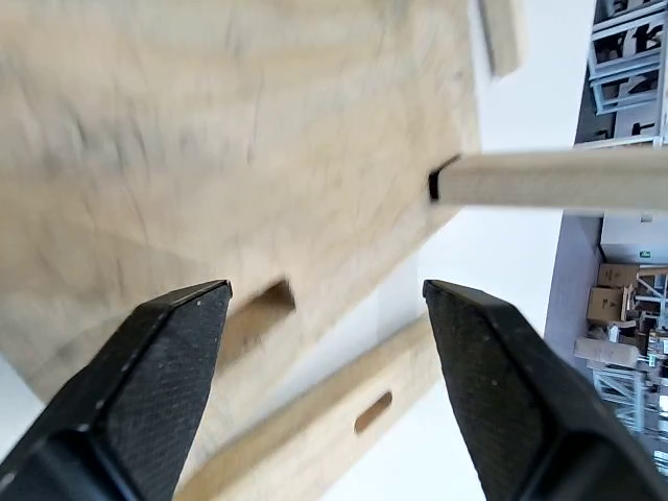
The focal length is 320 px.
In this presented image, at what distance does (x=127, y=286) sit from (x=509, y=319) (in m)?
0.097

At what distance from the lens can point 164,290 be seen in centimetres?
9.4

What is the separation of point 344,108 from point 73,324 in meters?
0.113

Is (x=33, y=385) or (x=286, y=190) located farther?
(x=286, y=190)

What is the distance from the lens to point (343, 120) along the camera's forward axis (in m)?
0.123

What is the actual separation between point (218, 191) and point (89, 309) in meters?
0.048

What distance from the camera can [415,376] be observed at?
191mm

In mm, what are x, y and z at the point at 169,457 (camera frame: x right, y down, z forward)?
(-34, 39, 66)

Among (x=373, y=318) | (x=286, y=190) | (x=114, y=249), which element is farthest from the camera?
(x=373, y=318)

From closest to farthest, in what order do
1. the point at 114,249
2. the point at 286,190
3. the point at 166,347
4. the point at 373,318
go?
the point at 166,347 → the point at 114,249 → the point at 286,190 → the point at 373,318

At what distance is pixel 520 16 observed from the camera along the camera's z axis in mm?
222

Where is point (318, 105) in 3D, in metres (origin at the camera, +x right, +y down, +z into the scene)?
(-0.004, -0.060, 0.116)

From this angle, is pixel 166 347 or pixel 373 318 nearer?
pixel 166 347

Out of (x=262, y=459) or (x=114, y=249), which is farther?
(x=262, y=459)

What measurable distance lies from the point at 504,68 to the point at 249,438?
283 mm

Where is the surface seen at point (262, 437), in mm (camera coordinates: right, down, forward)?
(-27, 67, 127)

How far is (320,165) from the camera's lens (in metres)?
0.119

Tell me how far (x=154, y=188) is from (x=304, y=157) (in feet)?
0.166

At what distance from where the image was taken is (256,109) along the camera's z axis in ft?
0.334

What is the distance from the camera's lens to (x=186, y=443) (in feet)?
0.241

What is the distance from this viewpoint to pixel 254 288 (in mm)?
111

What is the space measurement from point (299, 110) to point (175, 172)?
0.048 metres

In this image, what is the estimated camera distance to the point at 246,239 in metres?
0.106
